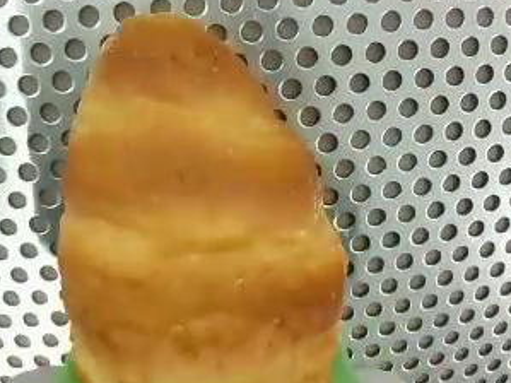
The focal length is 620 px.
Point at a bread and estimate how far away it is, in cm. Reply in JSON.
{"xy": [202, 257], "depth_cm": 9.5}
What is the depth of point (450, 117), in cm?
14.5
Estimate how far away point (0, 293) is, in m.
0.16
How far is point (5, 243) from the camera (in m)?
0.15
